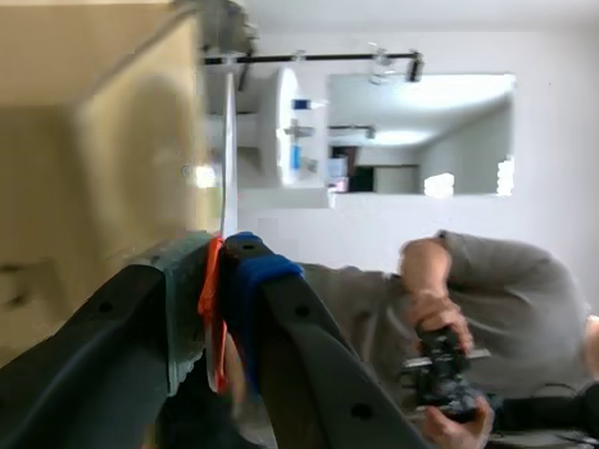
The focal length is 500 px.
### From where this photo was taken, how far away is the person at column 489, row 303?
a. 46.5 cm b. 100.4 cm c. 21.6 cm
b.

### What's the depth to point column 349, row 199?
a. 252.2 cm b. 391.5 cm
a.

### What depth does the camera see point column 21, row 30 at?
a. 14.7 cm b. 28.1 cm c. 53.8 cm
a.

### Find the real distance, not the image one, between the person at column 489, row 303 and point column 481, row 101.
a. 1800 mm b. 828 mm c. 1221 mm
a.

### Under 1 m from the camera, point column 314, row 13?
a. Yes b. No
b.

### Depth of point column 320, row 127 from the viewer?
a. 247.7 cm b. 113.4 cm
a.

